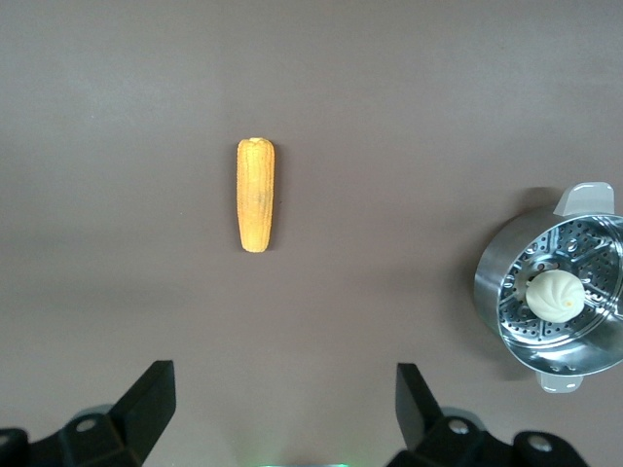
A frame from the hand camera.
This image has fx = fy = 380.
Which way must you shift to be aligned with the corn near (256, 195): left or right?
left
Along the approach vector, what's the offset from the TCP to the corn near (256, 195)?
approx. 35 cm
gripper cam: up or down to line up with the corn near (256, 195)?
up
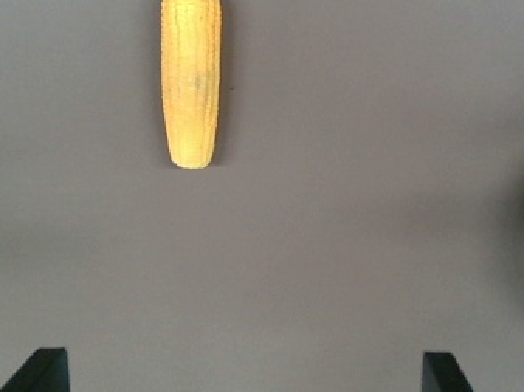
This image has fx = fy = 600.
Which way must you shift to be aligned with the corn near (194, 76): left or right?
left
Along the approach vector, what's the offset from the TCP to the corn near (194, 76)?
approx. 35 cm
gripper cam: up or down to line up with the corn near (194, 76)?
up
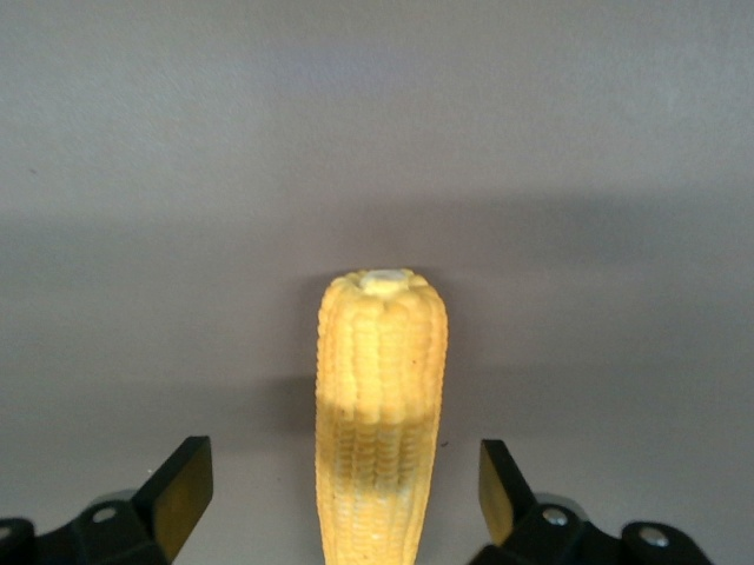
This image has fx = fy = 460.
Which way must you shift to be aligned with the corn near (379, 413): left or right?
right
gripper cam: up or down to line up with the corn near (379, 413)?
up
